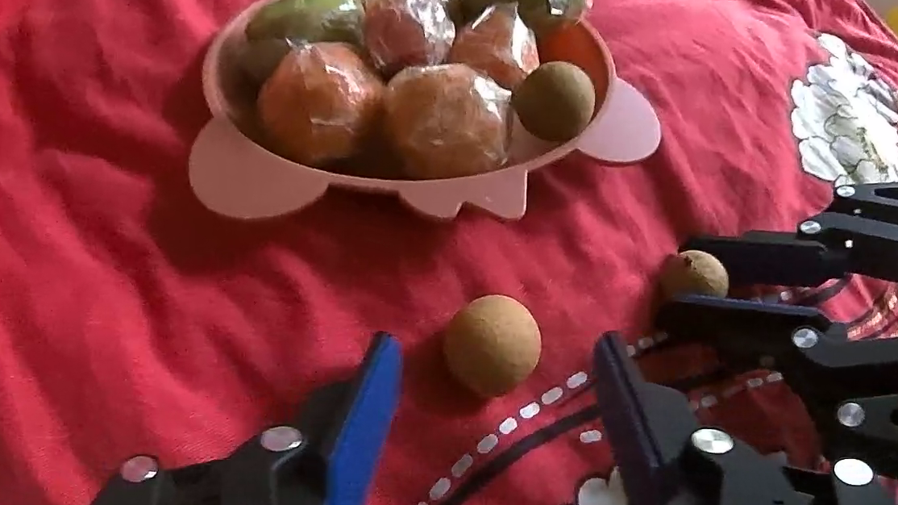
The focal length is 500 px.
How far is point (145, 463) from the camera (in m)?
0.06
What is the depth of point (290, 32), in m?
0.15
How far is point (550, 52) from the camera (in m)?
0.20
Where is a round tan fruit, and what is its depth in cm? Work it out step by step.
Pixel: (492, 345)
Edges: (457, 381), (528, 309)
Size in the image = √((528 − 457)² + (381 − 309)²) = 101 px
Physical size ≈ 2.7 cm
Depth = focal length × physical size ÷ size in the image = 500 × 2.7 ÷ 101 = 13.4 cm
